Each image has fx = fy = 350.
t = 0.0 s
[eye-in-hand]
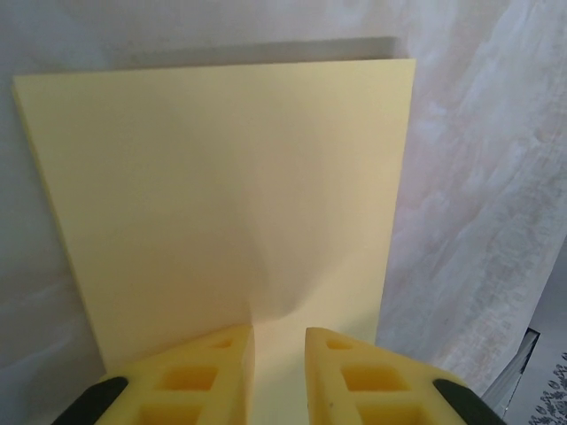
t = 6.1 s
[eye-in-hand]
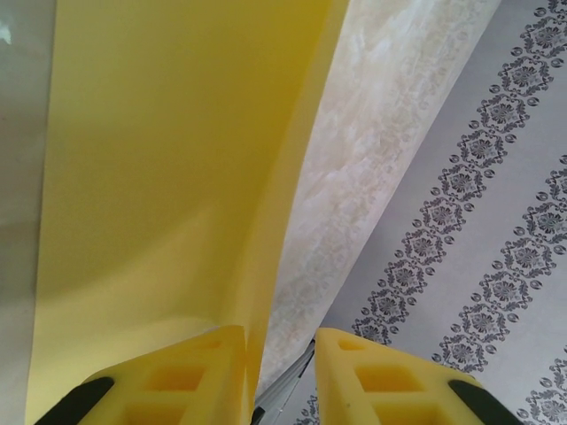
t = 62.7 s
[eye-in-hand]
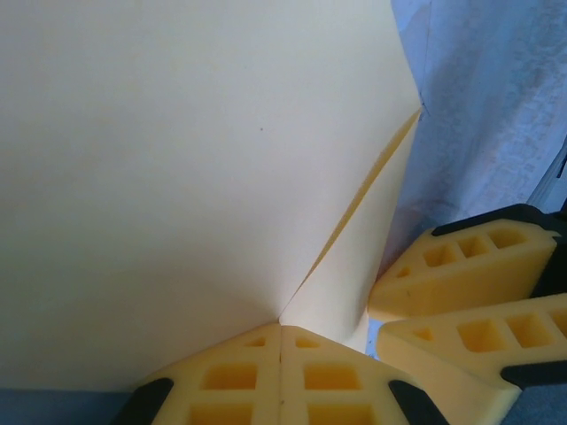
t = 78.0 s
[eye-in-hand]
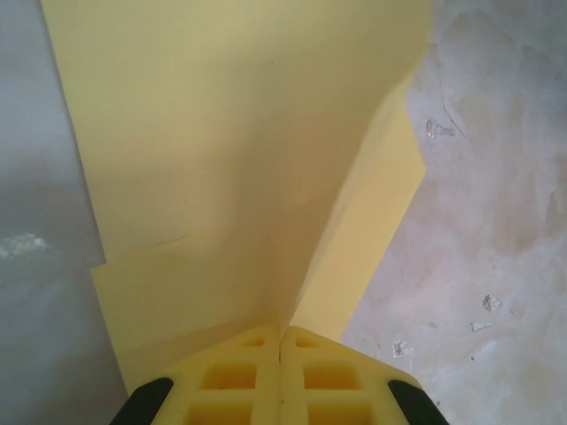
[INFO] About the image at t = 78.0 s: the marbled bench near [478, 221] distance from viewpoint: 0.134 metres
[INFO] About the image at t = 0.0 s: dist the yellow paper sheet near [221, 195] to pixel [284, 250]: 0.028 metres
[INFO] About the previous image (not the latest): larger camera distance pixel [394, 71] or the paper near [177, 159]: pixel [394, 71]
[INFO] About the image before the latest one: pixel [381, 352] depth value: 0.099 metres
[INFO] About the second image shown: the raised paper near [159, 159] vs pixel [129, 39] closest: pixel [129, 39]
